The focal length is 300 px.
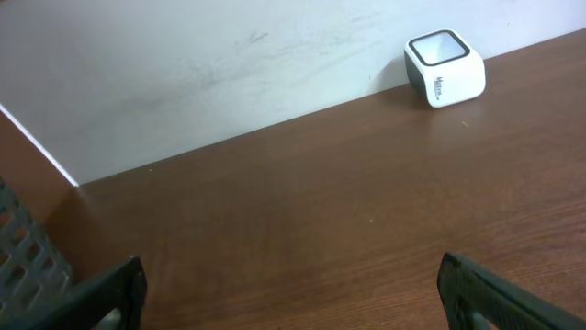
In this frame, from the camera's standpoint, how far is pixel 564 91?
1.378 feet

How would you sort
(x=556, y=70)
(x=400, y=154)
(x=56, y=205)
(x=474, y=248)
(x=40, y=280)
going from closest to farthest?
(x=474, y=248) < (x=40, y=280) < (x=400, y=154) < (x=556, y=70) < (x=56, y=205)

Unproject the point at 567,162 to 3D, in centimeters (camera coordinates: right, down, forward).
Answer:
(29.5, -0.3, 31.6)

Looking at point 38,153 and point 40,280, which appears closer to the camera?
point 40,280

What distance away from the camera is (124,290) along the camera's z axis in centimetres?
8.6

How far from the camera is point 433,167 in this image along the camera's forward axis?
0.374m

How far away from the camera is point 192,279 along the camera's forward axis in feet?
1.135

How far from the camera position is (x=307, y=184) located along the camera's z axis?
0.431m

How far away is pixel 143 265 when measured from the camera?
0.394 metres

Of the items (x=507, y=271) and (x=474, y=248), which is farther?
(x=474, y=248)

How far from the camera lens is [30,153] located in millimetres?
642

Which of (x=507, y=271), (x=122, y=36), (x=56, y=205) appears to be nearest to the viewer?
(x=507, y=271)

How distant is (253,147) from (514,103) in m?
0.432

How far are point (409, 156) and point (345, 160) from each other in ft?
0.294

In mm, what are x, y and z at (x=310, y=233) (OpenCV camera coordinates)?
(21, 79, 348)

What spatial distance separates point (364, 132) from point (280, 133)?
17.3 centimetres

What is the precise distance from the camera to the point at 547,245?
0.819 feet

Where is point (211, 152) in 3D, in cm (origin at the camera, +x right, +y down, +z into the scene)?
(-17.0, -2.7, 62.6)

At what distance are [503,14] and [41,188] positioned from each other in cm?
98.7

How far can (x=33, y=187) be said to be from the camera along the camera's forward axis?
622mm

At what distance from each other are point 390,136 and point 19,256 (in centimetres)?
47.9

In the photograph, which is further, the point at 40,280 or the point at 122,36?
the point at 122,36

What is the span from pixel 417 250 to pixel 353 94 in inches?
15.82
